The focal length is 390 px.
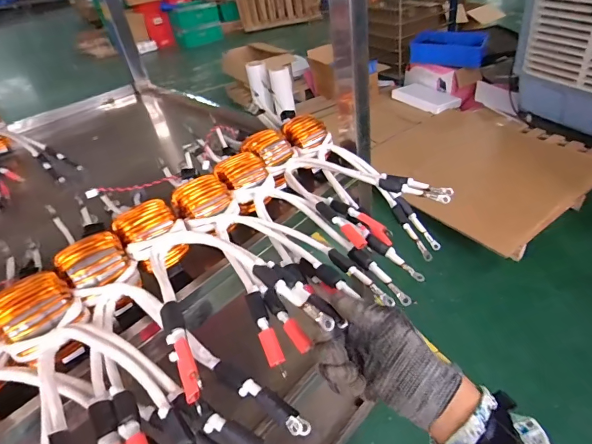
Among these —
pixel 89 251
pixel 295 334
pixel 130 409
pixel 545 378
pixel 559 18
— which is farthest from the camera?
pixel 559 18

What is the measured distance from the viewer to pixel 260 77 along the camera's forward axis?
2371mm

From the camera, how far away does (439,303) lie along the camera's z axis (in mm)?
1543

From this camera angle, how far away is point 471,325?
1.49m

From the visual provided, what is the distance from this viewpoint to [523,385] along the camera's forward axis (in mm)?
1380

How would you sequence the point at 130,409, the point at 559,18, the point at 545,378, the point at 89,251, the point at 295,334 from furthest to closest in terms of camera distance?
the point at 559,18
the point at 545,378
the point at 89,251
the point at 295,334
the point at 130,409

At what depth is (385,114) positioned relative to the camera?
2487mm

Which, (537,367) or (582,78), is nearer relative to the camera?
(537,367)

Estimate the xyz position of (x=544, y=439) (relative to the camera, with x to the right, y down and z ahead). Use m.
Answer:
(0.212, 0.184, 0.318)

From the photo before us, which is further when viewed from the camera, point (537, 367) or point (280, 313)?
point (537, 367)

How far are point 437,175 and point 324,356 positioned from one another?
212.8 centimetres

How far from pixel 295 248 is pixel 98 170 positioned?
20.06 inches

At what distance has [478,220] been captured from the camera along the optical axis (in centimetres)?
201.1

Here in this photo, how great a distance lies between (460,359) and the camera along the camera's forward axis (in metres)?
1.49

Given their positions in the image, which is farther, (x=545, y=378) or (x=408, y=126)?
(x=408, y=126)

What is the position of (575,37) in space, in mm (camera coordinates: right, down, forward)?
(1564, -1033, 1925)

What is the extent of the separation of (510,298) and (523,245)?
42.4cm

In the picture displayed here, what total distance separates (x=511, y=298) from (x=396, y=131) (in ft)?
4.12

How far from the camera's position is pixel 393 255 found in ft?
1.54

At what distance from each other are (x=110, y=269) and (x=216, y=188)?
0.501ft

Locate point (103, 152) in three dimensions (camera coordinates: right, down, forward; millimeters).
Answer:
(-384, -144, 828)

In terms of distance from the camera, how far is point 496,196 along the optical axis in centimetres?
203.5

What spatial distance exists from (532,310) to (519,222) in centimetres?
62.2
